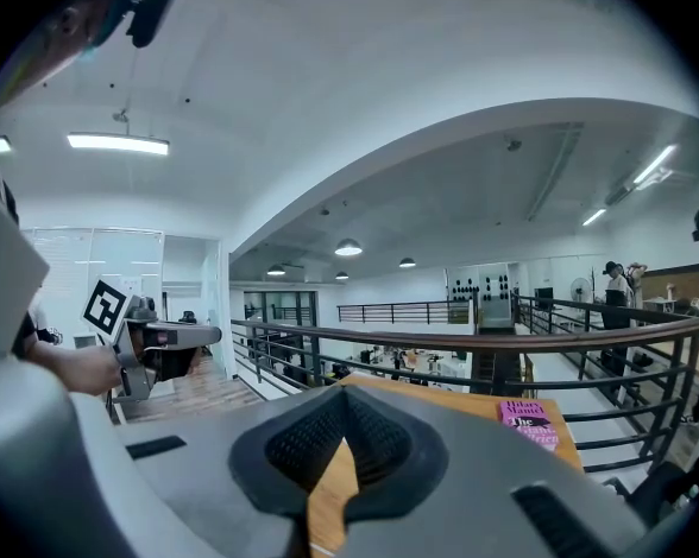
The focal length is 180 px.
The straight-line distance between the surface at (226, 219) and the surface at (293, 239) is 2.97 m.
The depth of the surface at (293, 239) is 5.63 m.
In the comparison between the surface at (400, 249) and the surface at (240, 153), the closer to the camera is the surface at (240, 153).
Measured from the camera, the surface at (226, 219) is 2.68 m away.
